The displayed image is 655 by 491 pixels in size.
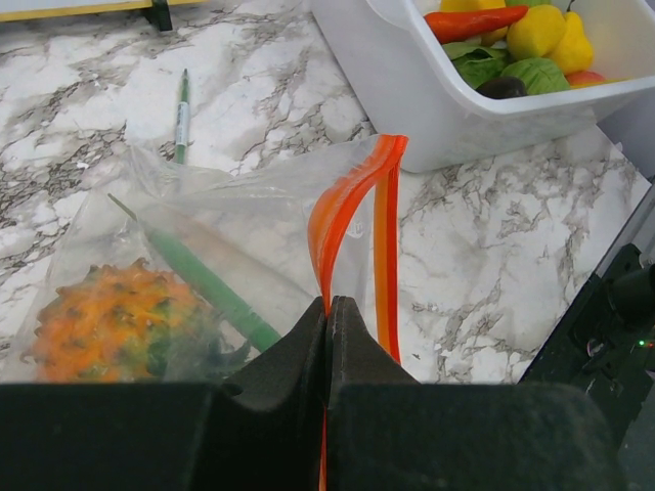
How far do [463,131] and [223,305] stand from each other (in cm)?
25.9

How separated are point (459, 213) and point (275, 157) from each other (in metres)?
0.21

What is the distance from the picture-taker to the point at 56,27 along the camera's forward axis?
0.42 metres

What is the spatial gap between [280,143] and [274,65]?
0.10 metres

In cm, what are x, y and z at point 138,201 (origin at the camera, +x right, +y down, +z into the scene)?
(-15.6, -3.7, 37.5)

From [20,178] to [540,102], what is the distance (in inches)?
16.86

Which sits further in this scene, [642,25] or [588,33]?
[588,33]

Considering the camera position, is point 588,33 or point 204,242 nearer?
point 204,242

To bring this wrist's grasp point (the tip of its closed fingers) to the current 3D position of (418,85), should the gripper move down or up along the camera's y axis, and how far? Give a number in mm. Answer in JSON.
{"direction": "up", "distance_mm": 162}

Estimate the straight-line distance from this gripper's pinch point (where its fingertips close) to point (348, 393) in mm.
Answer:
115

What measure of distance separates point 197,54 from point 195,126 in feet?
0.29

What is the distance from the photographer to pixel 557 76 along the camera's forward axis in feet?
1.67

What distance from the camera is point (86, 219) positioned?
1.166 feet

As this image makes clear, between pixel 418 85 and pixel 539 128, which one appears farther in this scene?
pixel 539 128

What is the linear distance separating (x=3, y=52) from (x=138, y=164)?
0.15 meters

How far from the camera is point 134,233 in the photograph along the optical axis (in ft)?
1.20

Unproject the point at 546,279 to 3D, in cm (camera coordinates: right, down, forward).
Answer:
(25.2, 3.9, 49.4)

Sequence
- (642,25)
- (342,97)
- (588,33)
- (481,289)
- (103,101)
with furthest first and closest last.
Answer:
(588,33)
(642,25)
(342,97)
(481,289)
(103,101)

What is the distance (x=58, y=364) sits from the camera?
0.997 ft

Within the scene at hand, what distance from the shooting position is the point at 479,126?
390 mm

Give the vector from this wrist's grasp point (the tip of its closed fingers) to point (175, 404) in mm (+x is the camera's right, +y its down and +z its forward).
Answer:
(-13, -8, -115)

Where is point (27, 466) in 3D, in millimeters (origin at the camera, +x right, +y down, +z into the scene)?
(-21, 15, 32)

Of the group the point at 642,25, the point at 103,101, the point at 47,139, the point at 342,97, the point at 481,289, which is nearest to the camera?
the point at 47,139

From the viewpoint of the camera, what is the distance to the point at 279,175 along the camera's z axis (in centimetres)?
42.5

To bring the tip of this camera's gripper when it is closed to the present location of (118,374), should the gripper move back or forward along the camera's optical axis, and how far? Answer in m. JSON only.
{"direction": "forward", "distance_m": 0.152}

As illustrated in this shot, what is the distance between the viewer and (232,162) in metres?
0.42

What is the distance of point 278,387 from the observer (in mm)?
76
